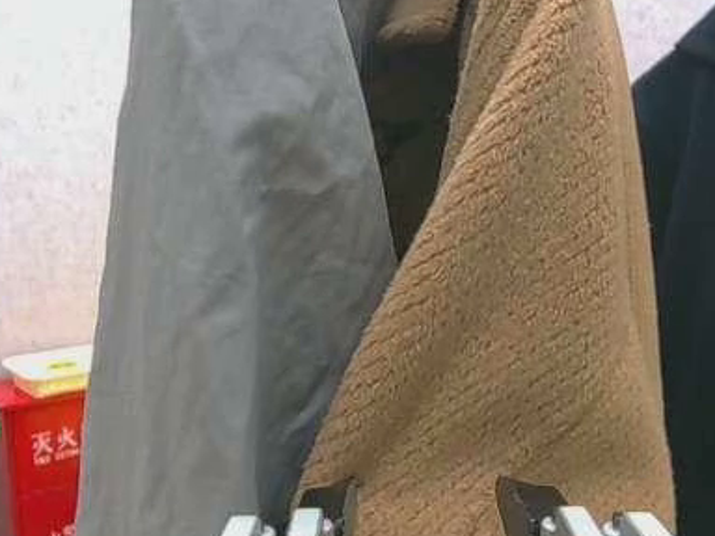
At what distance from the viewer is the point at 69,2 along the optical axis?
6.564ft

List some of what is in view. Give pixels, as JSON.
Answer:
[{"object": "coat", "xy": [511, 308]}]

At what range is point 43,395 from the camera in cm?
180.5

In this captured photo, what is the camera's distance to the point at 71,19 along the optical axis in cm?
200.6

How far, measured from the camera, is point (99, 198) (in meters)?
2.05

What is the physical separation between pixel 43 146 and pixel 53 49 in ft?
0.81

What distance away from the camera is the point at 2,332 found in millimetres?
1931

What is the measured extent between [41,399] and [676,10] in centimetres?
183.4

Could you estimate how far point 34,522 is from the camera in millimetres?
1825

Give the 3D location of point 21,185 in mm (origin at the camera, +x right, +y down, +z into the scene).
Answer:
(-861, -209, 1946)

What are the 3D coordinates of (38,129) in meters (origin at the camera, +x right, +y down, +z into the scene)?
(-0.820, -0.353, 1.964)

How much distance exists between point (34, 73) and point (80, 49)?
0.472 ft

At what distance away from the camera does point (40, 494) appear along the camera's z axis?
1.82 metres

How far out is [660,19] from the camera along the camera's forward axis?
1868mm
